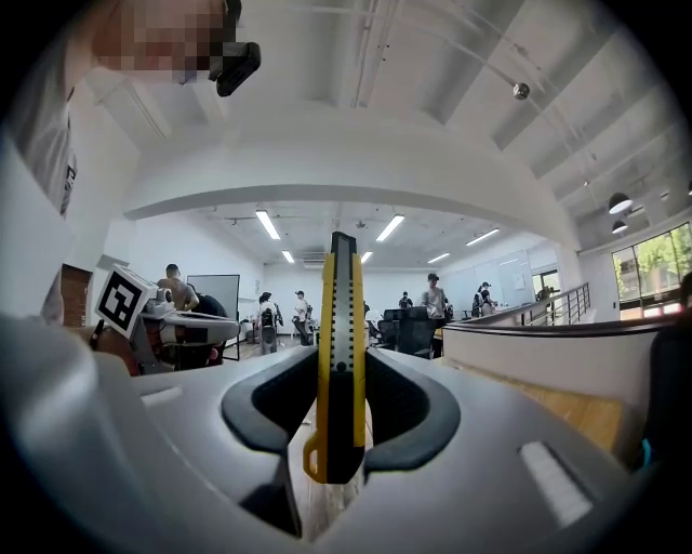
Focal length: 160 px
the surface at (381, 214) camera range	4.3 m
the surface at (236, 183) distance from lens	1.1 m
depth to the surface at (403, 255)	6.4 m
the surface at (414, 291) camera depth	6.6 m
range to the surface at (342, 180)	1.3 m
